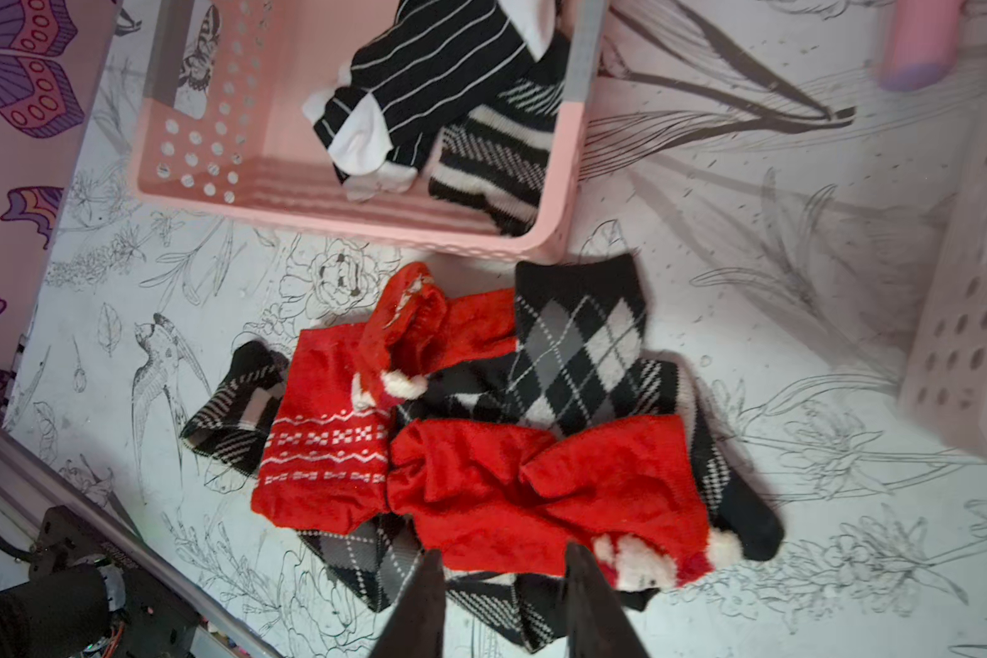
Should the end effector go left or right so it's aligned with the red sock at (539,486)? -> Horizontally, the red sock at (539,486) is offset from the gripper to the right.
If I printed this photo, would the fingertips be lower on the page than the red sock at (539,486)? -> Yes.
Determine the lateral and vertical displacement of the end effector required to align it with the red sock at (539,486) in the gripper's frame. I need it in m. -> To center the red sock at (539,486) on the tool axis, the gripper moves 0.017 m to the right and 0.074 m down.
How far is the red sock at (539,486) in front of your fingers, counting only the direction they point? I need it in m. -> Along the tool axis, the red sock at (539,486) sits beyond the tool tip by 0.098 m.
